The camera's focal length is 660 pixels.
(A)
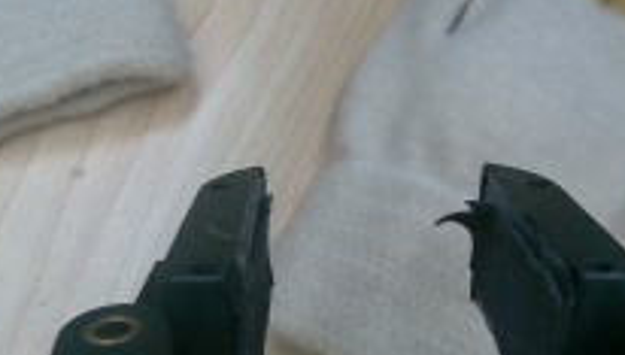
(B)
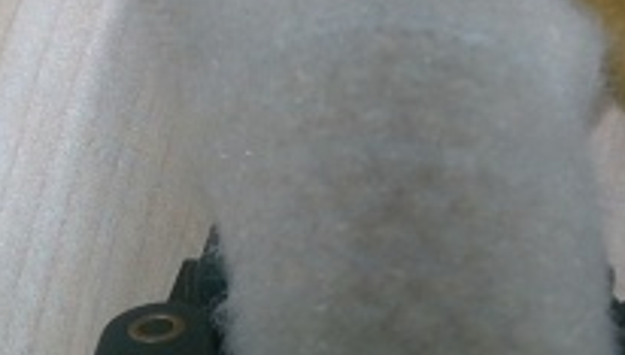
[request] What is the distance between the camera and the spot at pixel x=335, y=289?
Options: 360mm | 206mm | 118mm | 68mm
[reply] 68mm
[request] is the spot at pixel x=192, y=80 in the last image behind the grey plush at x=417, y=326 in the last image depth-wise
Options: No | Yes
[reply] Yes
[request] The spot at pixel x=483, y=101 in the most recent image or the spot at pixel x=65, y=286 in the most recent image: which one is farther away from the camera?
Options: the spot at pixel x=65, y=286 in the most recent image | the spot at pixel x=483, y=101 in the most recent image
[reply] the spot at pixel x=65, y=286 in the most recent image
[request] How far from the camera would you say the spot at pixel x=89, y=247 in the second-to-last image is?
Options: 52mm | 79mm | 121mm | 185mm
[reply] 185mm
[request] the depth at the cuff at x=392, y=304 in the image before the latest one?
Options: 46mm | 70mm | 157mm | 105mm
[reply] 157mm
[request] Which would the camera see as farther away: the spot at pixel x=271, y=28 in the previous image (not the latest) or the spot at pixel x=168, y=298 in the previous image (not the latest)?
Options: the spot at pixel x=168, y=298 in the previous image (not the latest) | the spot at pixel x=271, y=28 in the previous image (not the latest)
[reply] the spot at pixel x=271, y=28 in the previous image (not the latest)
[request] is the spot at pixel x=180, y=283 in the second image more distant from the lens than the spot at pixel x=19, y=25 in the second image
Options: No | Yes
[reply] No
